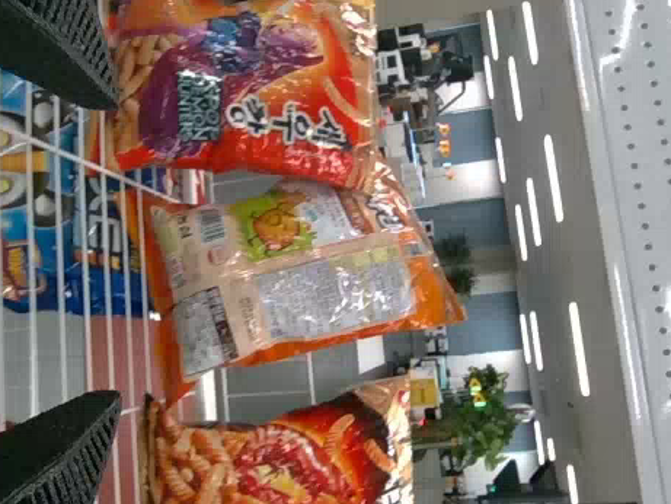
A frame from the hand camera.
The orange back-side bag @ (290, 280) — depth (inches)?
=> 16.0 in.
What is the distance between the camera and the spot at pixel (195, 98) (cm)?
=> 39.8 cm.
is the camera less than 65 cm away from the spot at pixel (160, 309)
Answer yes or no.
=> Yes.
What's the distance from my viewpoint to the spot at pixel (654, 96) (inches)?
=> 16.7 in.
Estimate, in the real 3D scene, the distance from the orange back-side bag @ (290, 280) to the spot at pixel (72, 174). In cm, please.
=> 20.8 cm.
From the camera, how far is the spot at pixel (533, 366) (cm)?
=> 671.9 cm.
